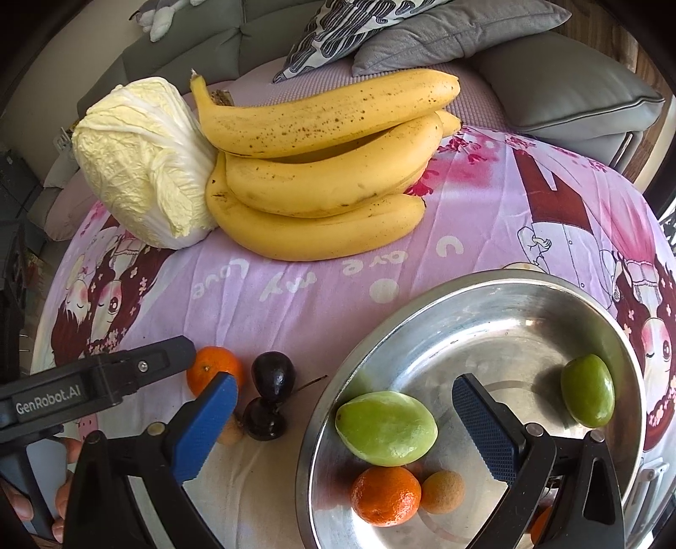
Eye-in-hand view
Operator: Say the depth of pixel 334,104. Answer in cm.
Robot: Somewhere near 12.4 centimeters.
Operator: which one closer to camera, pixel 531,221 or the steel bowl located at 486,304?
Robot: That would be the steel bowl located at 486,304.
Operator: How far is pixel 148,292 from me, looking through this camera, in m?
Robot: 0.214 meters or so.
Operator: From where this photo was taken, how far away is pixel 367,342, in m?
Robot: Its depth is about 0.130 meters.
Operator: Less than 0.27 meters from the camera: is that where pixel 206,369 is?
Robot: yes
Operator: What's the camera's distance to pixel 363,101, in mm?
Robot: Maybe 122 millimeters.
